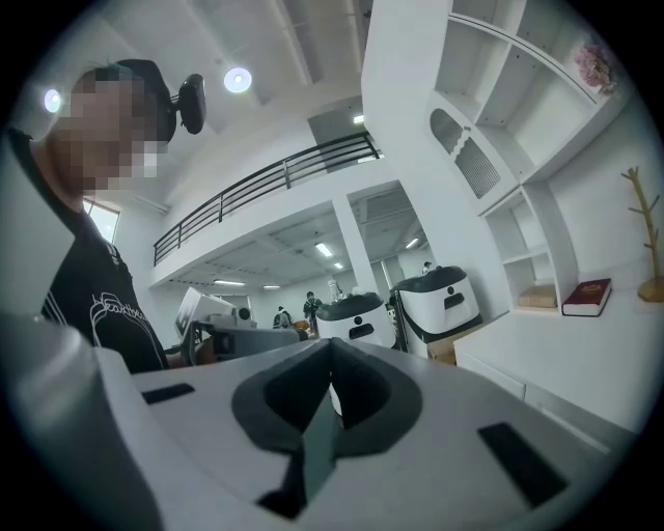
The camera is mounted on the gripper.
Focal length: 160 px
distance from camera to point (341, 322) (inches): 39
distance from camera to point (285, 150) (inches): 104
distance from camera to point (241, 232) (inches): 88
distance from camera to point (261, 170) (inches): 100
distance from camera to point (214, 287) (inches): 185
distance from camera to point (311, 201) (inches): 82
